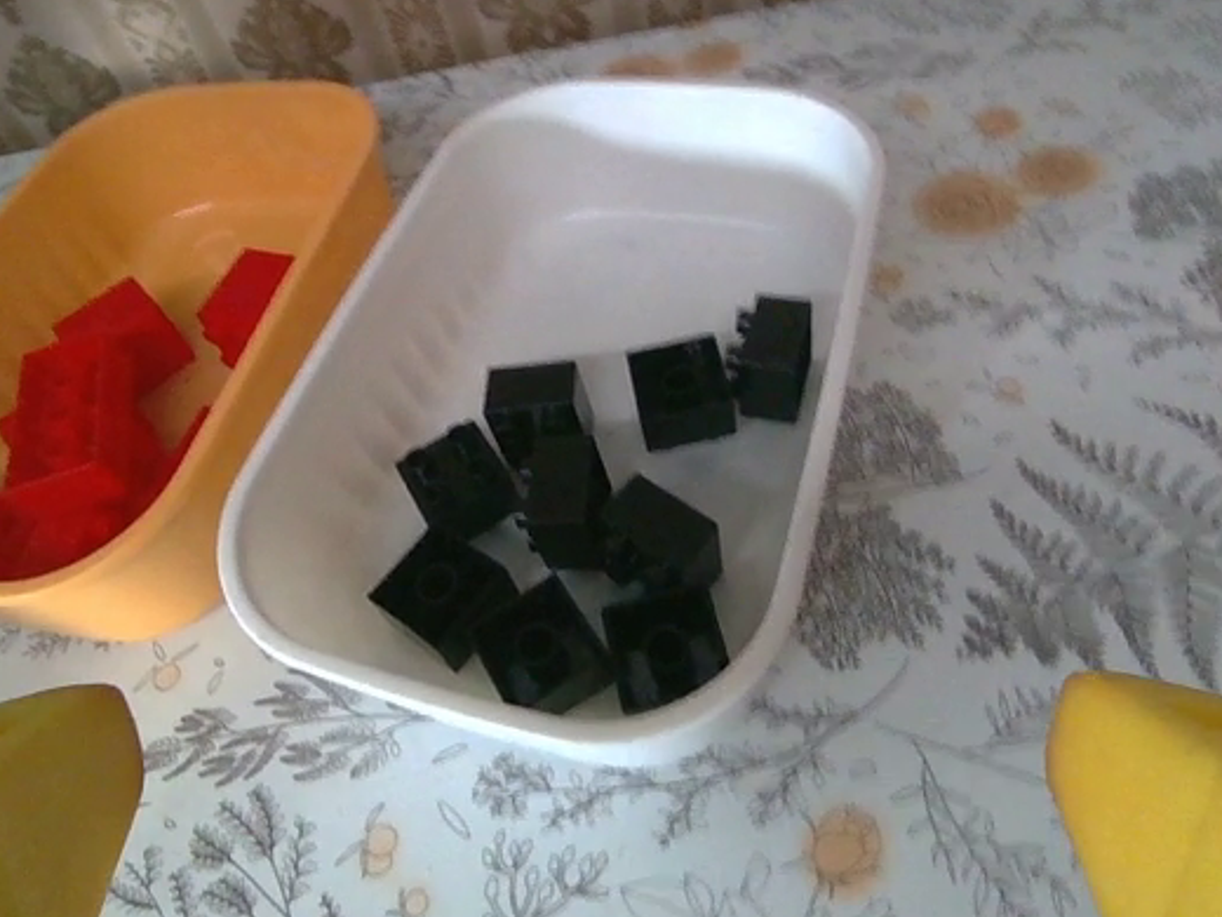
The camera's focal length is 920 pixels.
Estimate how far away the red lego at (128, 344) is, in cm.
37.3
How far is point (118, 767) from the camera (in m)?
0.091
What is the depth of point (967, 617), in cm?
27.1
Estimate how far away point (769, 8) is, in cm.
50.5
